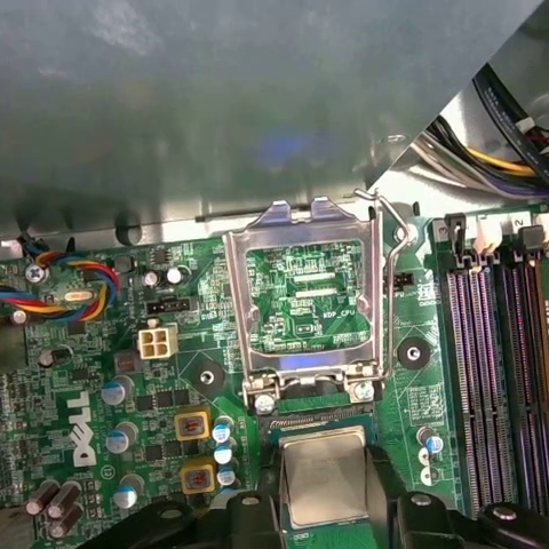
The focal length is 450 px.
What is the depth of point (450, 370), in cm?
16.6
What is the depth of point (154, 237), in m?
0.171
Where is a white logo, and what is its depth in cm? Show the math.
Location: (84, 454)
Edges: (77, 398), (85, 466)
Span in the image = sqrt((85 - 77)^2 + (466 - 398)^2) = 68 px
Real span: about 2.5 cm
Depth = focal length * real span / span in the image = 450 * 2.5 / 68 = 16.5 cm
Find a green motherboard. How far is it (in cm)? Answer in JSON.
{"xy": [424, 420], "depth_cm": 16.6}
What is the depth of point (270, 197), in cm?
14.6
